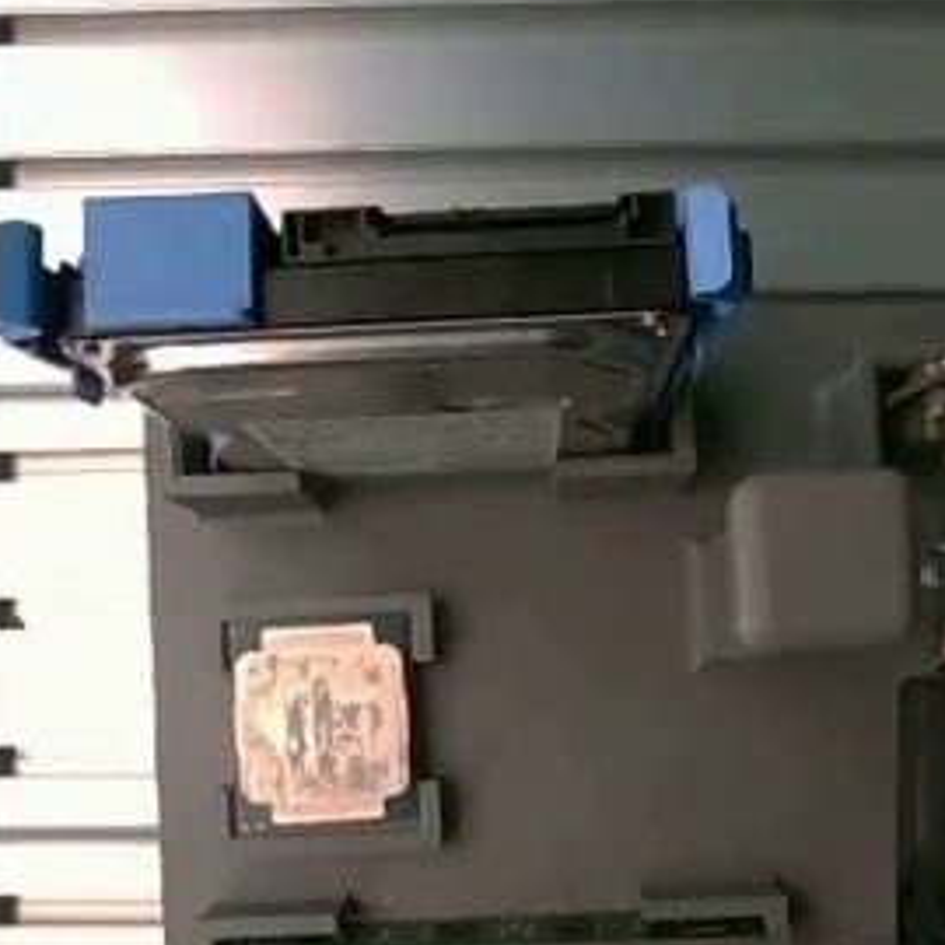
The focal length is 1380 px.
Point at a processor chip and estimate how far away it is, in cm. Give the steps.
Pixel: (323, 712)
Opposite edges: (316, 628), (327, 824)
Span in pixels = sqrt((327 - 316)^2 + (824 - 628)^2) = 196 px
Physical span ≈ 4.9 cm
Distance = focal length * physical span / span in pixels = 1380 * 4.9 / 196 = 34.5 cm
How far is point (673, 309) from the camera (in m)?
0.215
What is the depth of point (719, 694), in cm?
35.7
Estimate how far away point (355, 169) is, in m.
0.369
